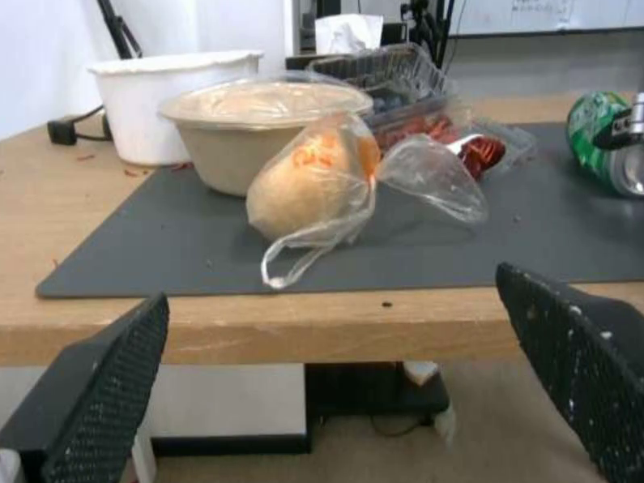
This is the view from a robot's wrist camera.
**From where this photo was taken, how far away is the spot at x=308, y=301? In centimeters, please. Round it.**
I'd estimate 24 centimeters.

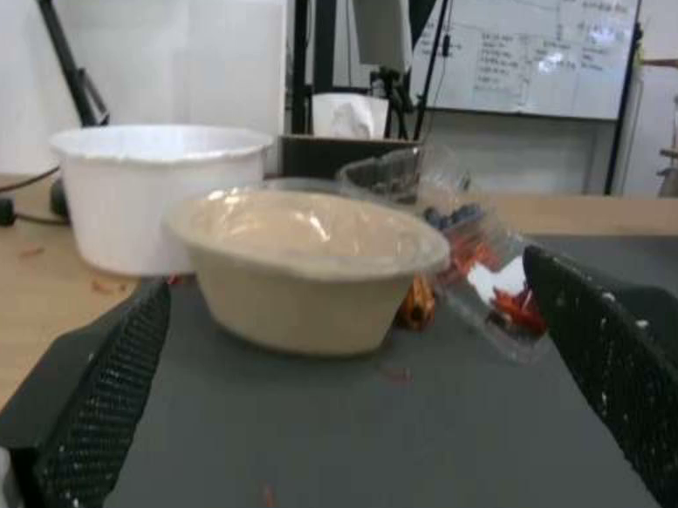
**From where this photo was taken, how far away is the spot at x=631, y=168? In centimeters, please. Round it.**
I'd estimate 296 centimeters.

